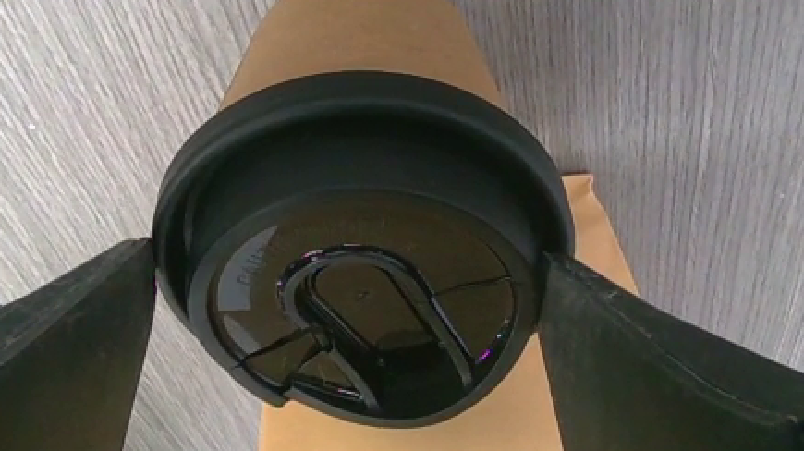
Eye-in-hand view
Q: the black lid how wide
A: Approximately 2.9 inches.
Q: From the camera, how far is the black lid?
A: 5.2 inches or so.
